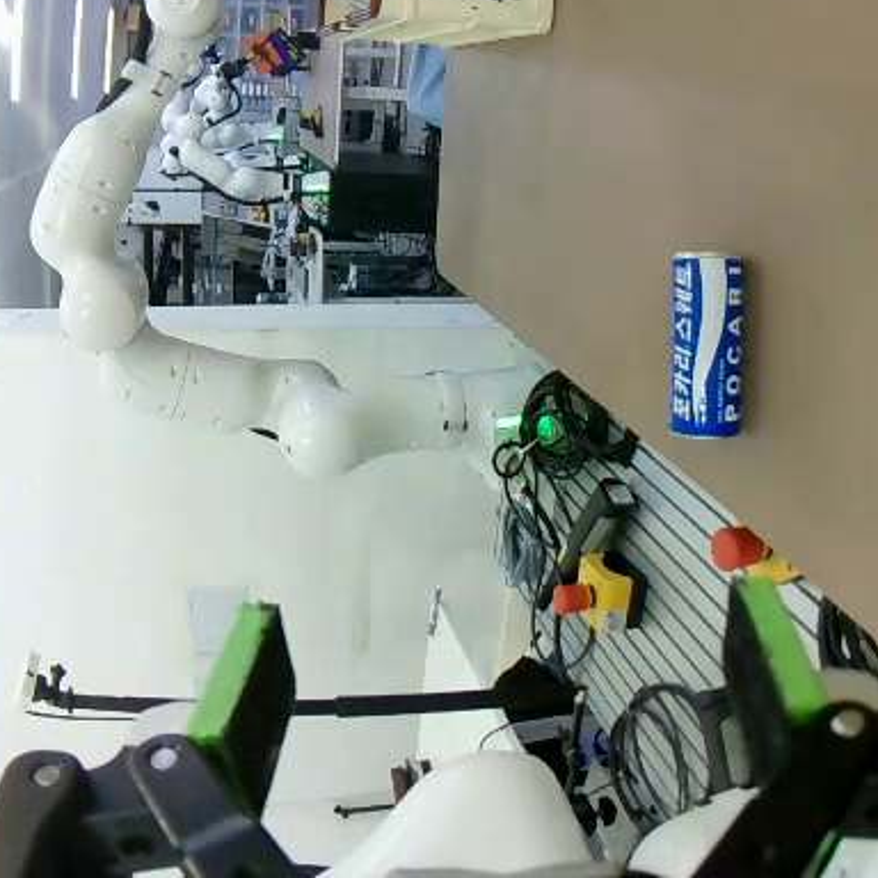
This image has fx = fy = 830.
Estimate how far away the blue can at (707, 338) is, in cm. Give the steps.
Physical size ≈ 13.0 cm
Opposite edges: (705, 438), (709, 255)
Size in pixels = sqrt((709 - 705)^2 + (438 - 255)^2) = 183 px
Depth = focal length * physical size / size in pixels = 830 * 13.0 / 183 = 59.0 cm
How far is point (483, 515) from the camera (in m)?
2.19
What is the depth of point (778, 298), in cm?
54.4
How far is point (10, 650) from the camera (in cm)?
193.8
